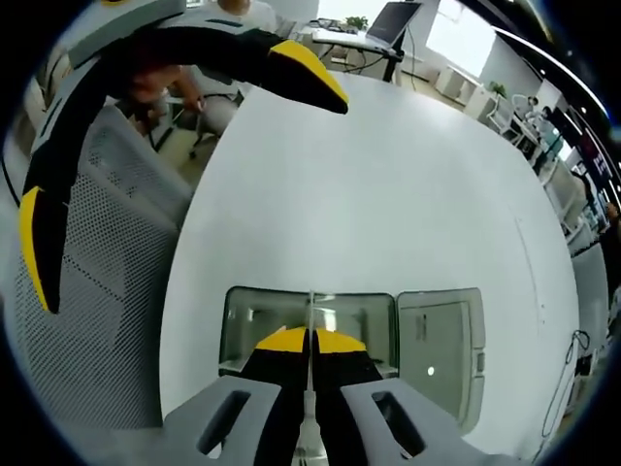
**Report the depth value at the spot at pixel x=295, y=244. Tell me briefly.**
Close to 19.4 centimetres.

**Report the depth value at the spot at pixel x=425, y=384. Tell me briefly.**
Close to 11.7 centimetres.

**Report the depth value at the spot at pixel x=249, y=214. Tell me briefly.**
Close to 20.4 centimetres.

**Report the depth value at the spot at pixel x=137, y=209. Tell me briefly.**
Close to 15.1 centimetres.

